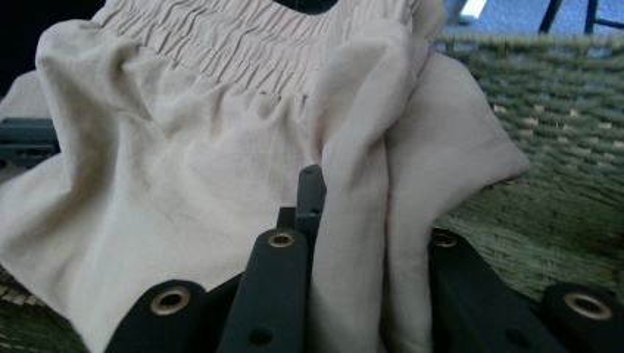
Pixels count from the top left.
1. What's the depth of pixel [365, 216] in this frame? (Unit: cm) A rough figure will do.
It's about 7 centimeters away.
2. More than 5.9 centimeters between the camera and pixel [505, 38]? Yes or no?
yes
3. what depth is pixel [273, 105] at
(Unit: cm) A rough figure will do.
Somewhere near 13 centimeters.
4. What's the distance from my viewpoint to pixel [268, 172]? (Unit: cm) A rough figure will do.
Maybe 12 centimeters.
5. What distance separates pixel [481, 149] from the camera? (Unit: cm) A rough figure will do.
About 7 centimeters.
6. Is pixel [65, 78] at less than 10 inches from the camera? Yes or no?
yes
